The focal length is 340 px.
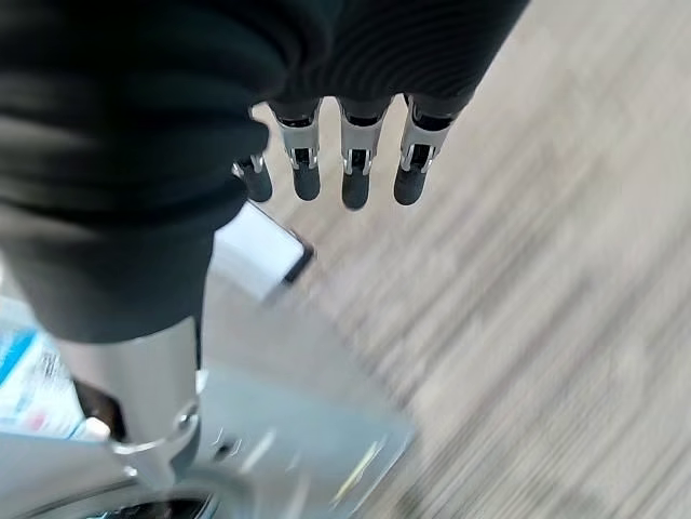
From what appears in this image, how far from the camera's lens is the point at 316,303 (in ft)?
2.705

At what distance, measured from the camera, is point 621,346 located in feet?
1.835

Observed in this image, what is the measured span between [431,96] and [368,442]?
550 millimetres

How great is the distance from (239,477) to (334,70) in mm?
450

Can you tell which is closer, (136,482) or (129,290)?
(129,290)

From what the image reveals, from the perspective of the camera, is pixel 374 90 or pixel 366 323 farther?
pixel 366 323

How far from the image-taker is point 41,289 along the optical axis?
0.062 metres

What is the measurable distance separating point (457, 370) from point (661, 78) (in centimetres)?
74.0

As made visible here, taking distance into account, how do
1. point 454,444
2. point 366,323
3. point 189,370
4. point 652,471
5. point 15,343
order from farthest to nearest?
point 366,323
point 454,444
point 652,471
point 15,343
point 189,370

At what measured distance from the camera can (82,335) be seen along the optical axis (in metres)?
0.080

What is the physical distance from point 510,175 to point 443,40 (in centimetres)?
84.4

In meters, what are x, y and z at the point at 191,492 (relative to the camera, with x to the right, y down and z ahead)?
(-0.149, 0.238, 0.376)

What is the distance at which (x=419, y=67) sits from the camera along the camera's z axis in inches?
2.95

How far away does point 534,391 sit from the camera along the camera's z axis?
23.48 inches

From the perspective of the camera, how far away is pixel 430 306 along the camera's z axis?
0.764 metres

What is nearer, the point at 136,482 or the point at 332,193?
the point at 136,482

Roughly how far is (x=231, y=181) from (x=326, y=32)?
0.031 metres

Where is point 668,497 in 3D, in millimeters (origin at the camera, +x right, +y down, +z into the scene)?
(474, 308, 457)

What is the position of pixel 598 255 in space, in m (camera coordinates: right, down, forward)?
(0.502, -0.037, 0.631)

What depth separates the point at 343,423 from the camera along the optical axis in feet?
1.570

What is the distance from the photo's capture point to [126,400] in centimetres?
15.6

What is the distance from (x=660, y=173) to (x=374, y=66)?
0.835 metres

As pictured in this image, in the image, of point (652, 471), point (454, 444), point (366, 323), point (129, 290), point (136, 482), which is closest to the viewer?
point (129, 290)
